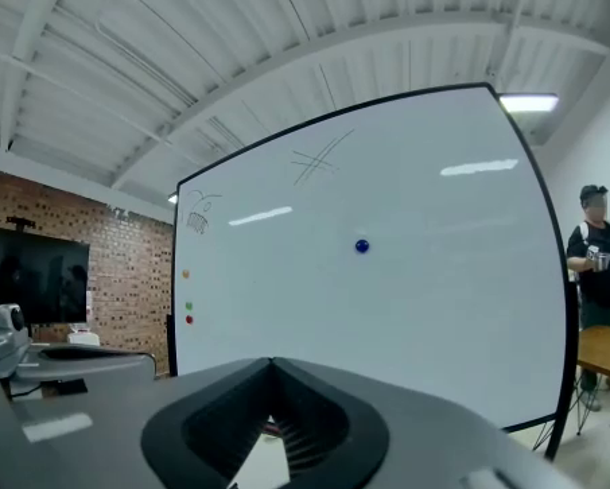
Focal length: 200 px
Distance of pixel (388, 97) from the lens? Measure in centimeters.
~52.5 centimeters.
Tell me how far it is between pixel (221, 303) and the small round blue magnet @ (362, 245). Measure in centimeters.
~44.1 centimeters.
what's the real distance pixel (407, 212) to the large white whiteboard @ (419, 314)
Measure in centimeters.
~22.5 centimeters.
